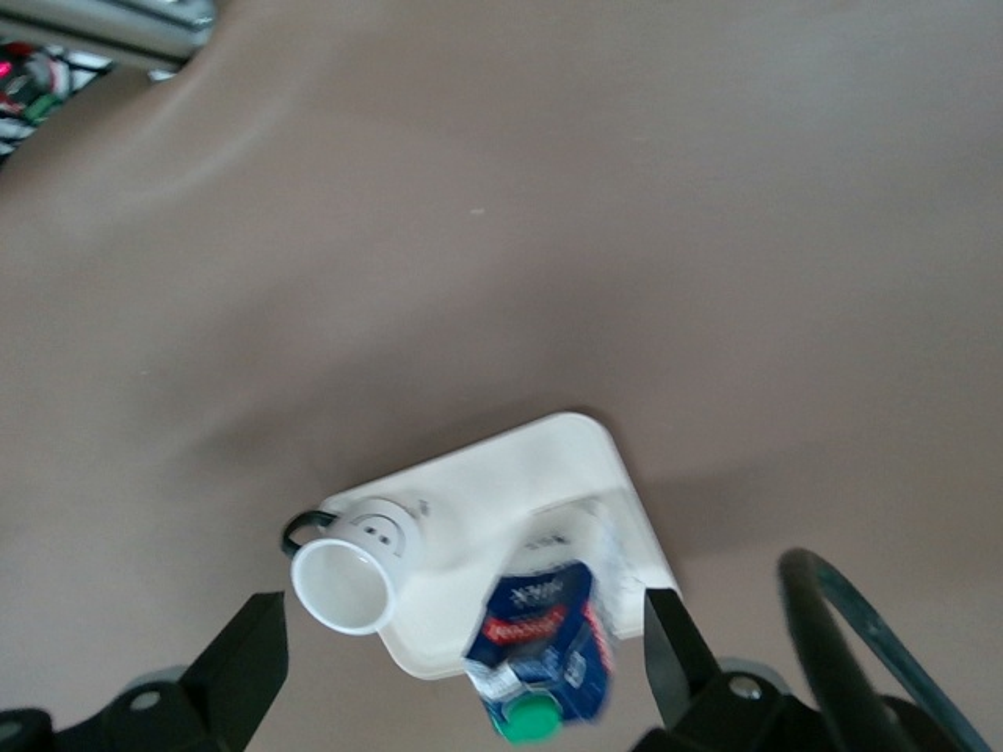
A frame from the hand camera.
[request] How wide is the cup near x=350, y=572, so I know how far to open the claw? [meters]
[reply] 0.111 m
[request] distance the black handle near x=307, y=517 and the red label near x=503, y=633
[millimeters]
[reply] 314 mm
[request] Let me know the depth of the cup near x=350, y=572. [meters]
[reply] 0.547 m
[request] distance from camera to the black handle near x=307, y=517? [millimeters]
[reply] 604 mm
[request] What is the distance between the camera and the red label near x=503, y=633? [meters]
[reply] 0.360 m
